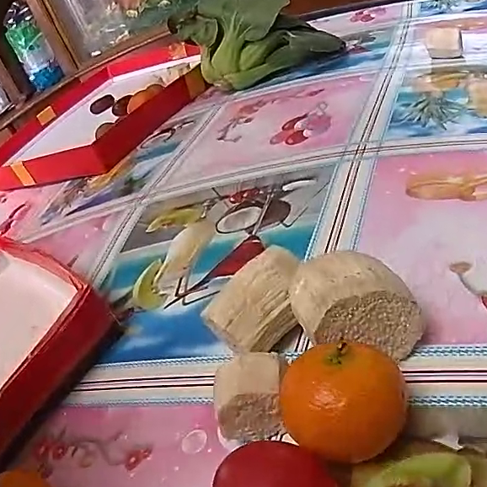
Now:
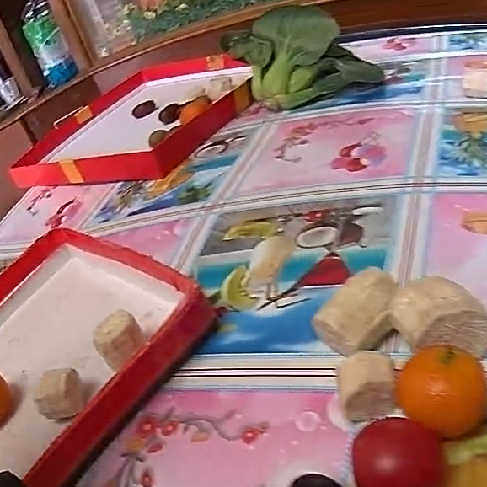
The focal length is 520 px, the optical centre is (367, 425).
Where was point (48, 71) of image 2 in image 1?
[34, 75]
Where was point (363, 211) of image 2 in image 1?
[294, 185]
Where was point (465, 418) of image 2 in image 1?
[369, 436]
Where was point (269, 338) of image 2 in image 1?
[170, 341]
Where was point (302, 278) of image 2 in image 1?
[215, 268]
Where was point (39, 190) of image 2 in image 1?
out of view
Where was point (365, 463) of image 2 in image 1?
out of view
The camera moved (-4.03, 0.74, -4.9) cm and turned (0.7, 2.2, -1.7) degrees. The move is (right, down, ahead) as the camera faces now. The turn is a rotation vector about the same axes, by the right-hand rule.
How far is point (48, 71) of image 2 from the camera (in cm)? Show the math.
Same point in image 1: (34, 75)
Lens distortion: too large to triangulate
Depth ≈ 102.2 cm
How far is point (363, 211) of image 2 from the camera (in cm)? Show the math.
Same point in image 1: (294, 185)
Lens distortion: too large to triangulate
Depth ≈ 29.3 cm
